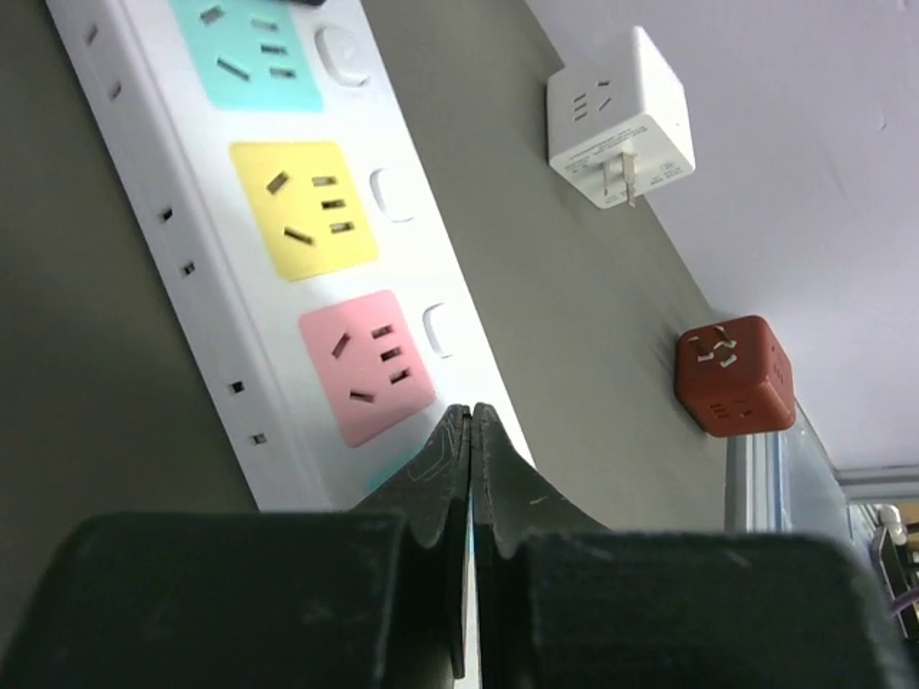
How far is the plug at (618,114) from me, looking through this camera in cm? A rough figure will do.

Around 27 centimetres

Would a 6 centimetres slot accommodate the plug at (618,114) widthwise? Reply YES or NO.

NO

